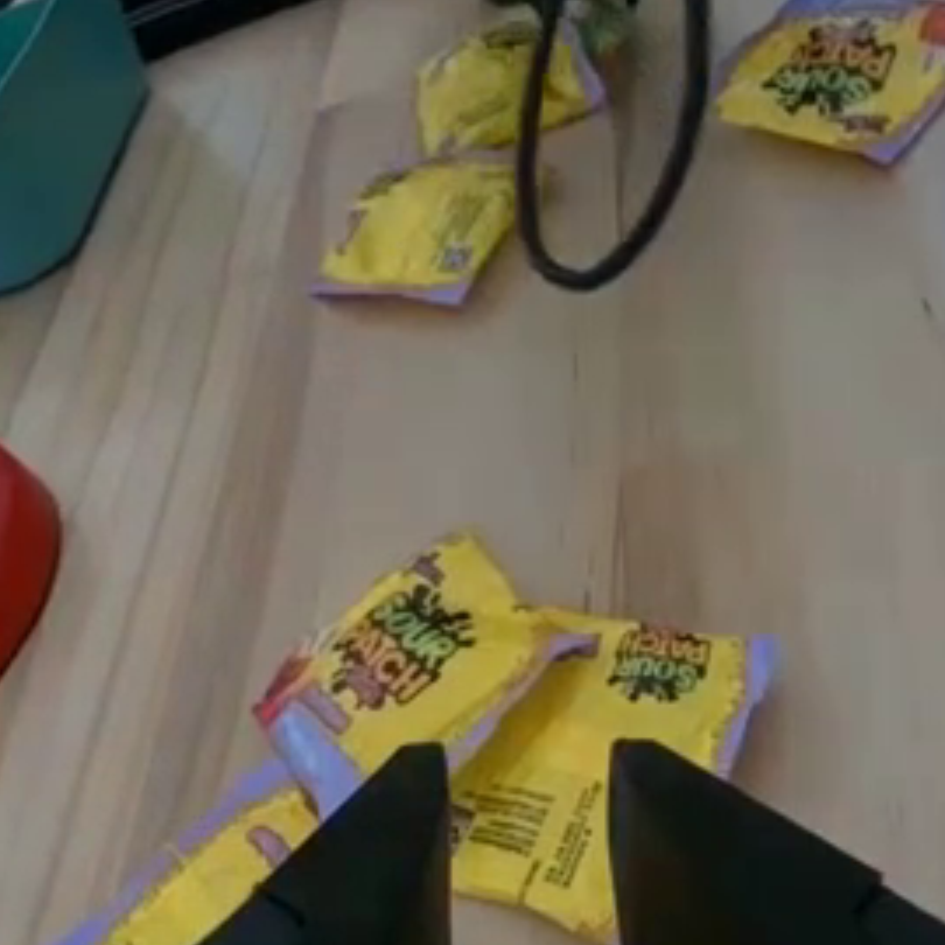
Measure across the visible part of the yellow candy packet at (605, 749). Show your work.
Actual span ≈ 7.3 cm
Opposite edges: (522, 906), (669, 631)
Apparent span = √((669 - 522)² + (906 - 631)²) = 312 px
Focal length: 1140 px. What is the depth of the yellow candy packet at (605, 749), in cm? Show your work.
Distance from the camera = focal length × actual span / apparent span = 1140 × 7.3 / 312 = 26.7 cm
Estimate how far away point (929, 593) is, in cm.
26.5
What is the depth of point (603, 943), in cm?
24.6
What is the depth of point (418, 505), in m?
0.346
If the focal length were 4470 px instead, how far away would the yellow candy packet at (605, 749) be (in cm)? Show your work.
Distance from the camera = focal length × actual span / apparent span = 4470 × 7.3 / 312 = 104.6 cm
